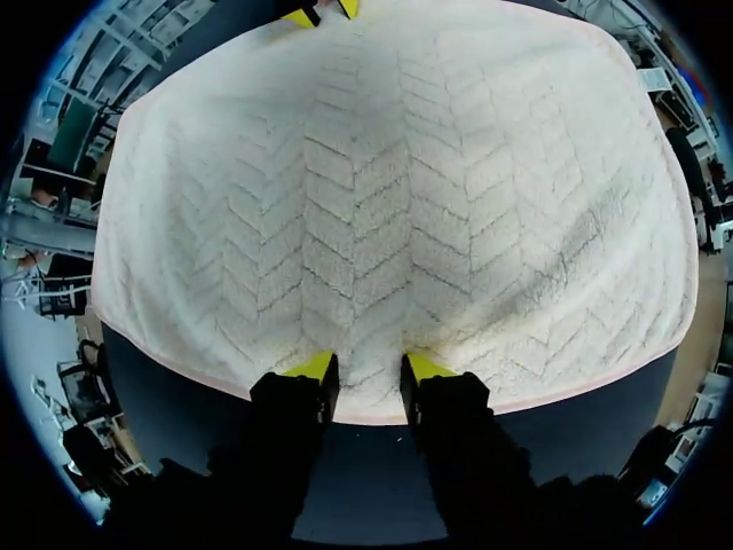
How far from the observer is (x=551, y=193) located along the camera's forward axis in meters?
0.096

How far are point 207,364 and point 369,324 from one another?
0.113m

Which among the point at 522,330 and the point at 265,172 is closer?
the point at 522,330

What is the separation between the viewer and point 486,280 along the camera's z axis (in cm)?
10.1

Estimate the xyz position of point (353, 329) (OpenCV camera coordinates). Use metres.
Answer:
(-0.009, 0.027, 0.109)

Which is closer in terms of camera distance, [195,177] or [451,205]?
[451,205]

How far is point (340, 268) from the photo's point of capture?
11.1 centimetres

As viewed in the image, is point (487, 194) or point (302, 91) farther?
point (302, 91)

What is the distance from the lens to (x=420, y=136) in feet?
0.353

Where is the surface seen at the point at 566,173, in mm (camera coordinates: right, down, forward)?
(109, -55, 94)

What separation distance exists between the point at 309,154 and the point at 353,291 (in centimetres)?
7.7

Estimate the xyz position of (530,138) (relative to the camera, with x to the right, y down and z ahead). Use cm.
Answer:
(9.0, -7.6, 9.9)

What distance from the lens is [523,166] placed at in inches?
3.91

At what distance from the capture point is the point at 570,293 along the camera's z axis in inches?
3.57

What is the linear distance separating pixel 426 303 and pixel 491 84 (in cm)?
14.2

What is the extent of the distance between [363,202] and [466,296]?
0.064 m

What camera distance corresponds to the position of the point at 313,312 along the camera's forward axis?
0.370 ft

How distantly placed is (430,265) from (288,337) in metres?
0.078

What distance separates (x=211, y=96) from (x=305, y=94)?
11.4 cm

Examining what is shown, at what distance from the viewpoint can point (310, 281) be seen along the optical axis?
11.4 centimetres

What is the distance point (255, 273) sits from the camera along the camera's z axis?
0.119m
